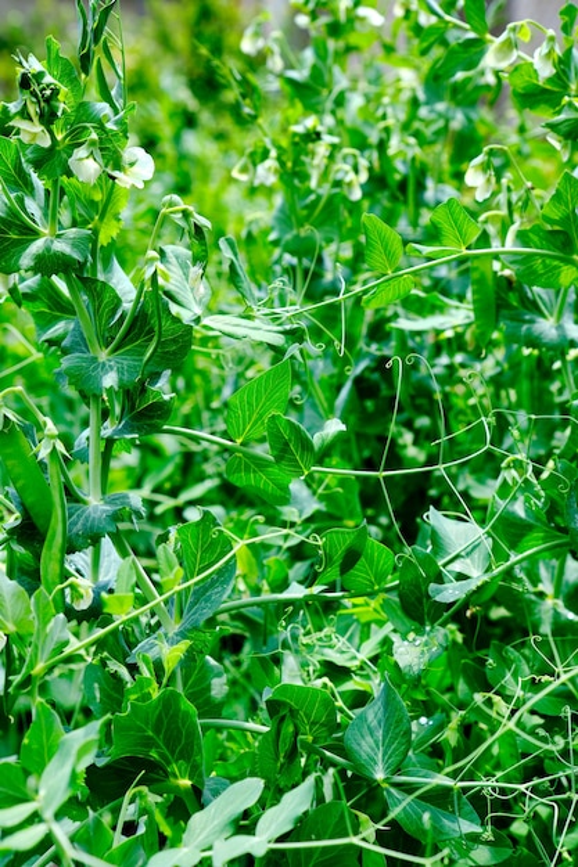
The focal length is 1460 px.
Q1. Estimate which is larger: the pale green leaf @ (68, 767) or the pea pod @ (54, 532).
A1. pea pod

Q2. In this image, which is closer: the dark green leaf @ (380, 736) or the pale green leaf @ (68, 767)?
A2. pale green leaf

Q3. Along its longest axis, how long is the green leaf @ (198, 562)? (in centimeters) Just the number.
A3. 5.3

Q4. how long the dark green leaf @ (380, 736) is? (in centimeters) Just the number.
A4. 4.3

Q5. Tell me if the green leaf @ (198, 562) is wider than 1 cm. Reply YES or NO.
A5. YES.

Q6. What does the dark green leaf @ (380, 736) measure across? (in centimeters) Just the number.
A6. 2.8

